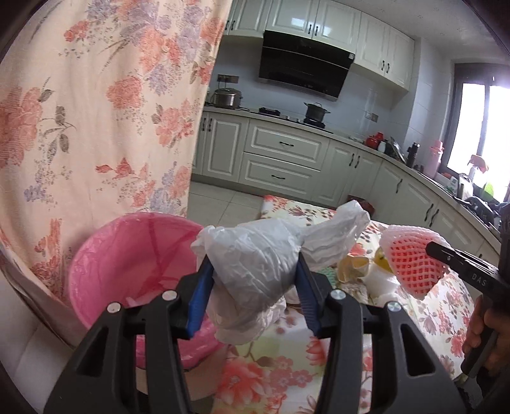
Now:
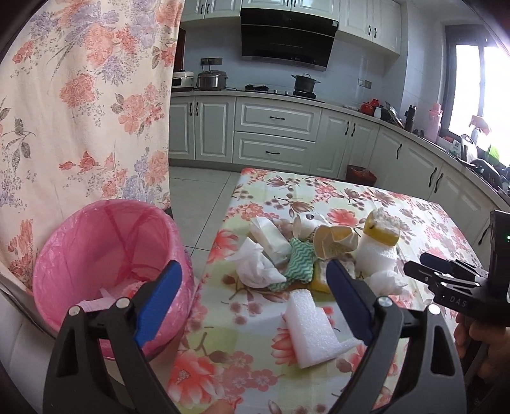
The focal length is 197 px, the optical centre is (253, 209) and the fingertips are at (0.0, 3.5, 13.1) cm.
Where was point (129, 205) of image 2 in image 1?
[175, 221]
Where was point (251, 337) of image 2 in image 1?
[290, 344]
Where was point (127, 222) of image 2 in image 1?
[168, 237]
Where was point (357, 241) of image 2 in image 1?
[368, 269]
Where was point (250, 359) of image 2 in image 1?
[291, 362]
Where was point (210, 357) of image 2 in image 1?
[258, 362]
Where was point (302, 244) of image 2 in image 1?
[327, 269]
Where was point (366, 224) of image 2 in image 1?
[376, 255]
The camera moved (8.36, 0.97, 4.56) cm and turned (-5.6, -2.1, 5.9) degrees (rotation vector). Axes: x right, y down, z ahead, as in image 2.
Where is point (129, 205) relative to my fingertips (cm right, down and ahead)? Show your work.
In image 1: (175, 221)
Lens distortion: too large to triangulate
Depth by eye ≈ 27.3 cm
Right of the camera ≈ -20.2 cm
Down from the camera ≈ -0.8 cm
From the fingertips = (right, down, depth) - fingertips = (-20.2, -0.8, 27.3) - (0.0, 3.5, 13.1) = (-20.2, -4.3, 14.2) cm
Is that point where the fingertips would close? no
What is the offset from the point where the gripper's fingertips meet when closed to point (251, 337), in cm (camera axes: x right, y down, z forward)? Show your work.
In image 1: (290, 344)
Lens distortion: too large to triangulate
Depth by eye ≈ 20.3 cm
Right of the camera ≈ -0.4 cm
Down from the camera ≈ 15.6 cm
From the fingertips = (right, down, depth) - fingertips = (-0.4, 15.6, 20.3) - (0.0, 3.5, 13.1) = (-0.4, 12.1, 7.2) cm
Is that point where the fingertips would close? no
